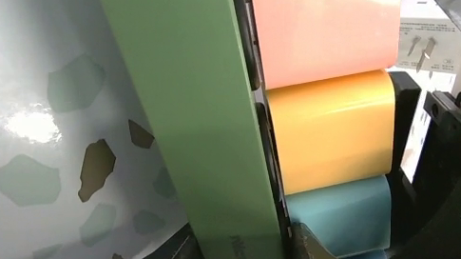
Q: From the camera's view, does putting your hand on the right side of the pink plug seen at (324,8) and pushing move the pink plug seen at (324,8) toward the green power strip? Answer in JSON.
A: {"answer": "yes"}
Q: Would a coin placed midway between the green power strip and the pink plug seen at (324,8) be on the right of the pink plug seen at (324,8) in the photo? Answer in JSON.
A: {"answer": "no"}
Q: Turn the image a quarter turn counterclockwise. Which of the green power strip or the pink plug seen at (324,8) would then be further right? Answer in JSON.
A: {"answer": "the green power strip"}
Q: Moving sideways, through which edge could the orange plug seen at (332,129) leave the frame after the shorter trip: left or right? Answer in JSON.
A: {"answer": "right"}
